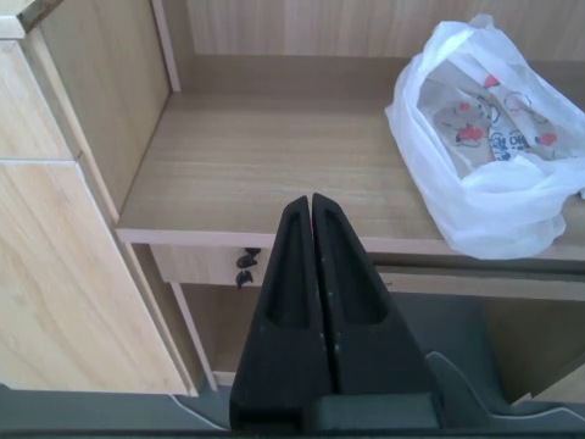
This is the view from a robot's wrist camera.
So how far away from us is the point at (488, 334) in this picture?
39.9 in

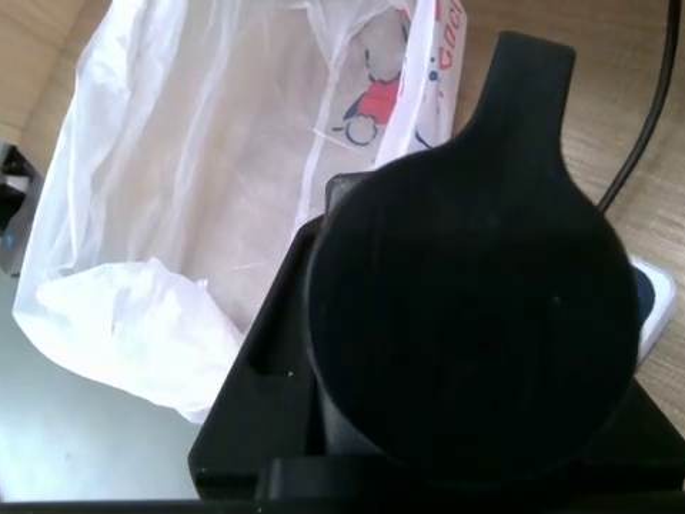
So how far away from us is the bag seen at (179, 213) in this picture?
13.6 in

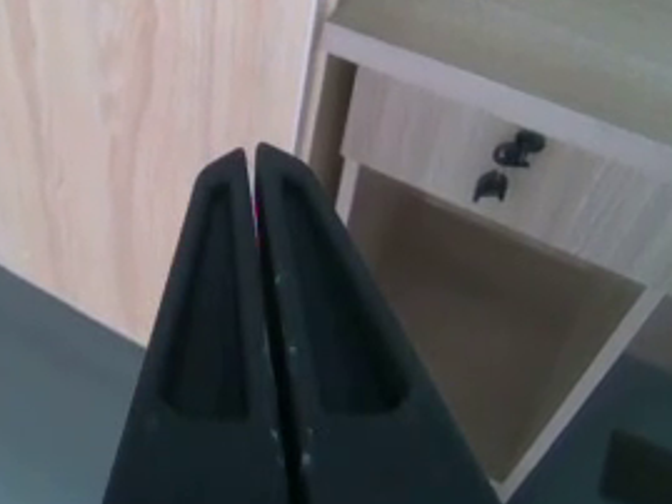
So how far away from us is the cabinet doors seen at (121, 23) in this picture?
24.4 in

